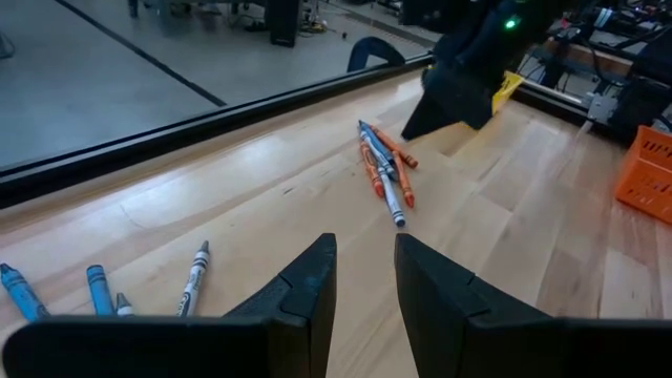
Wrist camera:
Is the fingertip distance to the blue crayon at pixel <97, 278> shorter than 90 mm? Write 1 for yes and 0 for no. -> 0
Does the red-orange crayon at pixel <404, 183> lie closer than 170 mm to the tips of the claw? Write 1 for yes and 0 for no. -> 0
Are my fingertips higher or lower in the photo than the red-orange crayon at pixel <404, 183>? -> lower
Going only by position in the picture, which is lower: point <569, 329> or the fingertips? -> point <569, 329>
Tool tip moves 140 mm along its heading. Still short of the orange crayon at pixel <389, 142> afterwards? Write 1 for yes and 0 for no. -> 1
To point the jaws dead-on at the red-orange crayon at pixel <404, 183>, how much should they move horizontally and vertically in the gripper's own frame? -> right: 55 mm, down: 51 mm
